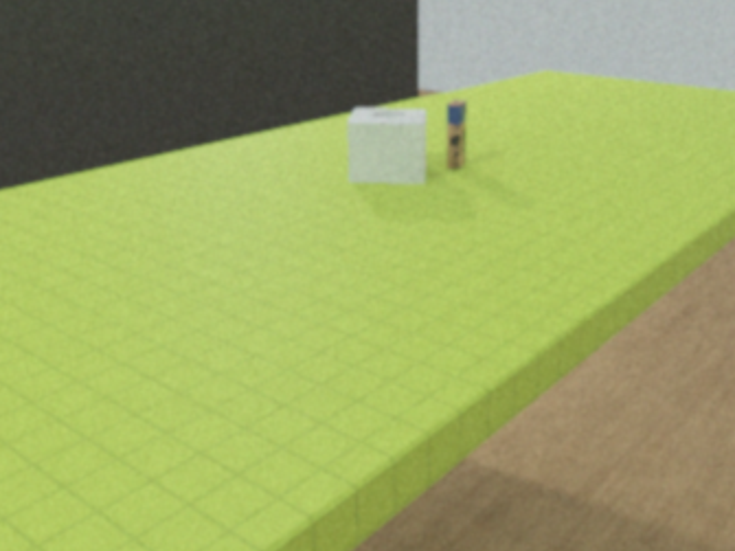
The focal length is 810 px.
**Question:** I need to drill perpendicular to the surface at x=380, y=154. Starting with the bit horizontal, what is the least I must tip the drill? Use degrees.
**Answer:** 0

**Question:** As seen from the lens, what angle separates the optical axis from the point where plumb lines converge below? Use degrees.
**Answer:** 67

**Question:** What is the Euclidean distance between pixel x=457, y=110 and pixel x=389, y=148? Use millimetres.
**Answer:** 80

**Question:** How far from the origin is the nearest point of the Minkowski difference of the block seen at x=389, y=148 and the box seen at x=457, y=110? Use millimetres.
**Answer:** 20

